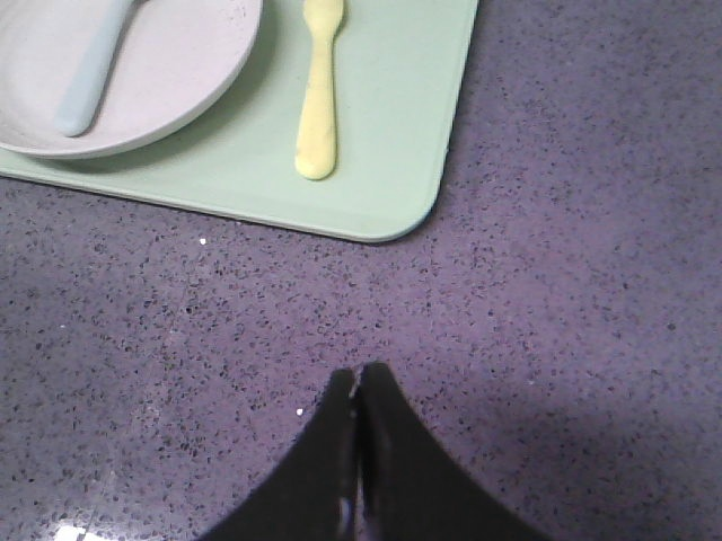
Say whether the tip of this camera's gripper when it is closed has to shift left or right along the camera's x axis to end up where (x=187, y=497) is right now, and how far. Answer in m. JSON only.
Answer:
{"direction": "left", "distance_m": 0.077}

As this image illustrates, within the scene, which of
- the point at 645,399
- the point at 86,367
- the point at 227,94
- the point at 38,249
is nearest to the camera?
the point at 645,399

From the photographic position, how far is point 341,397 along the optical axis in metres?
0.098

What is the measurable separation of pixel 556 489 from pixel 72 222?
27.8cm

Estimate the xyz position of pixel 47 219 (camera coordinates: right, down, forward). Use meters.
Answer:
(-0.172, -0.021, 0.311)

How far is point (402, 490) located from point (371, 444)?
1.7cm

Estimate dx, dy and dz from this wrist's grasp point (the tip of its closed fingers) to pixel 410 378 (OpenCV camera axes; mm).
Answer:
(22, 25, 145)

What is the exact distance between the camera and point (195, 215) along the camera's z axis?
30.6 cm

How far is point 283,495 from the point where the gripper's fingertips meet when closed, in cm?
4.8

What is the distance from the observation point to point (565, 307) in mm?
271

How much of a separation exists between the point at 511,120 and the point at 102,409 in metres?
0.264

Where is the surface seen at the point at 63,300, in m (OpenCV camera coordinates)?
(-0.152, 0.022, 0.289)

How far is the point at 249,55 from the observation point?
353mm

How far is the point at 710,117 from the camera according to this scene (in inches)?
12.36

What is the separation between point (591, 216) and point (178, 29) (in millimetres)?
276

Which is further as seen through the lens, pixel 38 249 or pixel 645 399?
pixel 38 249

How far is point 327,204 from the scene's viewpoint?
0.990ft

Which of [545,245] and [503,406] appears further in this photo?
[545,245]

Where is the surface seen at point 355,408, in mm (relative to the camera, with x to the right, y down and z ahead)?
(0, 26, 94)

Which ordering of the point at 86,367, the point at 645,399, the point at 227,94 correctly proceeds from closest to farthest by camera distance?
the point at 645,399
the point at 86,367
the point at 227,94

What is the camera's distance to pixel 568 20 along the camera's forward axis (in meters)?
0.352

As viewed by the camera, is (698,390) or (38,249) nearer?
(698,390)

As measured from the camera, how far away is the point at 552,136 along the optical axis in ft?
1.034

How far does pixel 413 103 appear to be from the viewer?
1.077 feet

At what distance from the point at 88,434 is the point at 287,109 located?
20.3 cm

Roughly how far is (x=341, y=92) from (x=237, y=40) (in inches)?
3.03

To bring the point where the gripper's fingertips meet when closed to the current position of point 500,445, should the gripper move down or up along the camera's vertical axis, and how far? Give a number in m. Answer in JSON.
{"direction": "down", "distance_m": 0.051}
